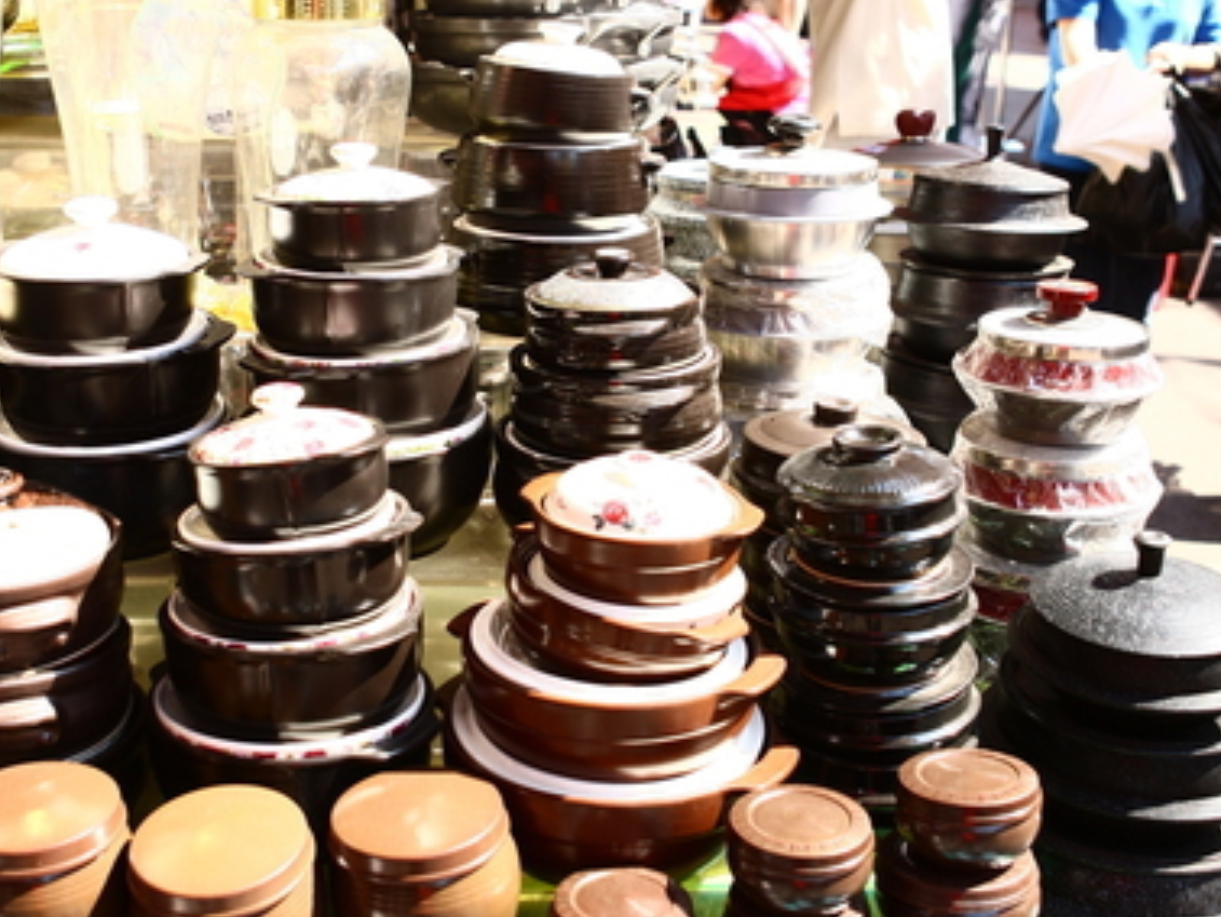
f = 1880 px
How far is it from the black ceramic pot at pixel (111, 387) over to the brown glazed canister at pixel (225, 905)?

0.45 meters

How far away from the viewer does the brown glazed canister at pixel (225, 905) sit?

1.07 meters

